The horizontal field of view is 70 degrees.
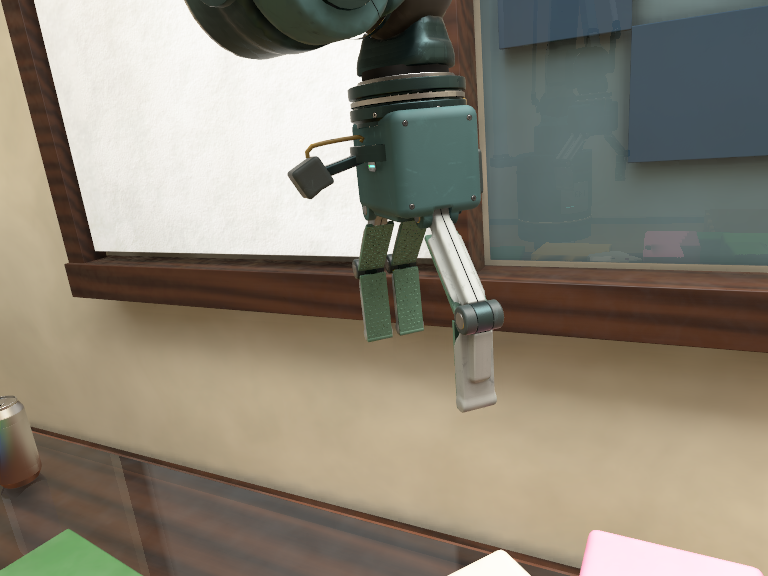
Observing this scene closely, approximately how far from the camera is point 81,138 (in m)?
1.45

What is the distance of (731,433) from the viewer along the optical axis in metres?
1.05

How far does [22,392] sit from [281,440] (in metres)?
1.27

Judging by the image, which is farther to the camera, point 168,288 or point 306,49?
point 168,288

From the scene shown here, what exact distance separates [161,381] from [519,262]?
4.024 ft

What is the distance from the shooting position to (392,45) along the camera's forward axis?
396 millimetres

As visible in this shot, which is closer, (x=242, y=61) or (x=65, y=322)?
(x=242, y=61)

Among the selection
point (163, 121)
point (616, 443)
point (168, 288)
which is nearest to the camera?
point (616, 443)

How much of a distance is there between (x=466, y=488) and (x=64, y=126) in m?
1.42

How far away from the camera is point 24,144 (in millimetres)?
1727

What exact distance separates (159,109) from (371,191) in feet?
3.49

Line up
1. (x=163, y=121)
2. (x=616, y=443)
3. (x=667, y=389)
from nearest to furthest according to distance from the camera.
(x=667, y=389), (x=616, y=443), (x=163, y=121)

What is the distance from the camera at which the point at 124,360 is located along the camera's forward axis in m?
1.82

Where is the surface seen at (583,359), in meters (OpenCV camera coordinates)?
(0.409, 0.146, 1.132)

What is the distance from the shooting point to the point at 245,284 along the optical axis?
4.254 feet

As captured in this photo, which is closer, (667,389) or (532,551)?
(667,389)

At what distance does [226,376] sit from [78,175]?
2.245 feet

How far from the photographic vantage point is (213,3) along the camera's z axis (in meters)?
0.31

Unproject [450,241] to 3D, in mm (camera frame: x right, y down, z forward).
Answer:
(47, -33, 389)

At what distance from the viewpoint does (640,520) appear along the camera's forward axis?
1180 millimetres

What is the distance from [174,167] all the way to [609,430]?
3.785 ft

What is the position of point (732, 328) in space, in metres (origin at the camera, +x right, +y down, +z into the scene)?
(0.547, 0.064, 0.867)

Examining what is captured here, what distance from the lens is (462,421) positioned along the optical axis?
1306 millimetres
